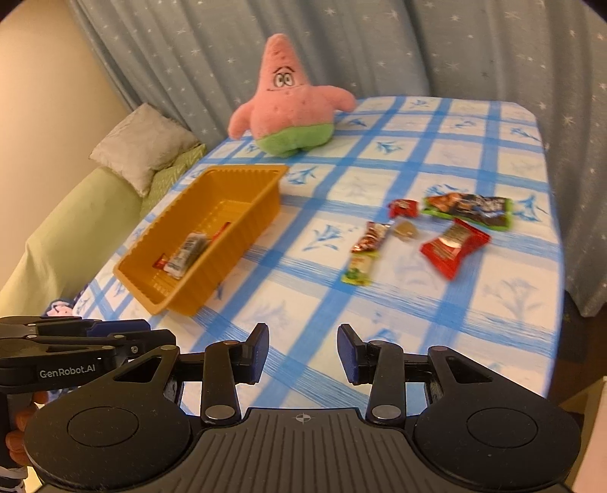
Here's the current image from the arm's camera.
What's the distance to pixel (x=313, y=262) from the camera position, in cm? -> ~33.7 cm.
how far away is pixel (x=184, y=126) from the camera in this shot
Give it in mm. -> ~1246 mm.
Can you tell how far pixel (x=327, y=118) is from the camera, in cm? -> ~47.7 cm.
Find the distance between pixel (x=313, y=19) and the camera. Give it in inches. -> ~22.8 in.
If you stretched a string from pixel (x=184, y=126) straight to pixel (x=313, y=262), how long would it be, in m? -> ~1.303 m.
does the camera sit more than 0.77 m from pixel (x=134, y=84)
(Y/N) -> Y.
